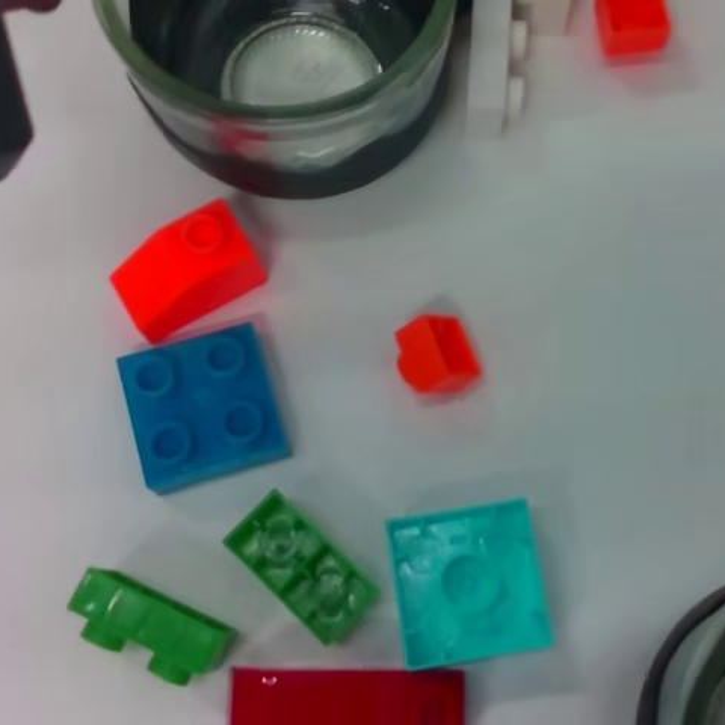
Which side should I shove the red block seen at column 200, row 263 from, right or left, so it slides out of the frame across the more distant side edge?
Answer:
left
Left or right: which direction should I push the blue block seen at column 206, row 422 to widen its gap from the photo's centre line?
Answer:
left
